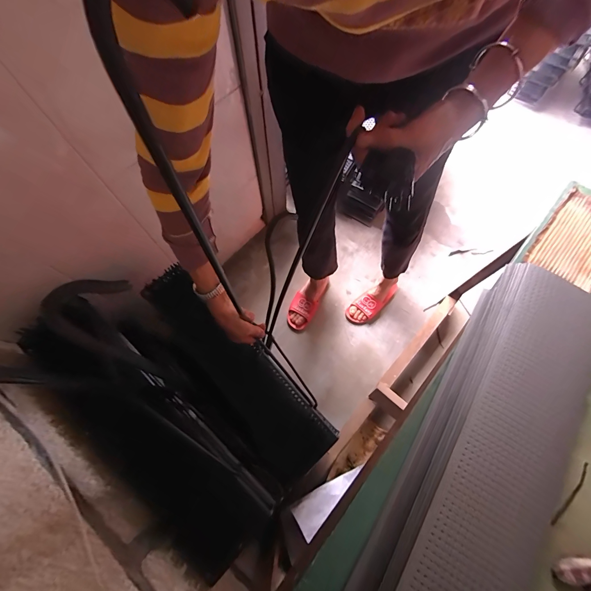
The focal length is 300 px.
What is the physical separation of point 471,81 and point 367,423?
3.104 ft

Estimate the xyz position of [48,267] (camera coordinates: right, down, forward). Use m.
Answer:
(-0.534, -0.060, 0.646)

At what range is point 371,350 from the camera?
1.118 m

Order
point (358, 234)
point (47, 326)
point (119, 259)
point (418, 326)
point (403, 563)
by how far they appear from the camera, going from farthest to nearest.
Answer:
point (358, 234), point (418, 326), point (119, 259), point (47, 326), point (403, 563)

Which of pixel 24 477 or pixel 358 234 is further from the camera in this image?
pixel 358 234

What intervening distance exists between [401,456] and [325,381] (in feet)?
1.835

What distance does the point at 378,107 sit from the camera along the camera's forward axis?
24.30 inches

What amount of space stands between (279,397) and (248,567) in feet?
1.089

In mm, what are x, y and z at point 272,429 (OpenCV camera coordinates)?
(-56, 323, 722)

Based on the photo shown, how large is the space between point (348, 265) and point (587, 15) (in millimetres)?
998

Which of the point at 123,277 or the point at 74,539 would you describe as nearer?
the point at 74,539

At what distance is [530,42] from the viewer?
0.964 feet

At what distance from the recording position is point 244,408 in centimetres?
74.4

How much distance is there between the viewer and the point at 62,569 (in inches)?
13.90

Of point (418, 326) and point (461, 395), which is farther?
point (418, 326)

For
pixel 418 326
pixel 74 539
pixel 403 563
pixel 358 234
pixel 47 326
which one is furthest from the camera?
pixel 358 234

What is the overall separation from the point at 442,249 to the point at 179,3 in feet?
4.277

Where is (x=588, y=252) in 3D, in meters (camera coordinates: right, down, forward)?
(0.575, -0.084, 0.587)

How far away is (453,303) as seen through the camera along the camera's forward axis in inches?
42.16

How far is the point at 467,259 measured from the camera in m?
1.272

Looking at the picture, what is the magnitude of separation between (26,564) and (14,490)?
0.103 m

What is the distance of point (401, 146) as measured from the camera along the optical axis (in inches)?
12.23

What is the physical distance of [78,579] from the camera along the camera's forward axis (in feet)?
1.184
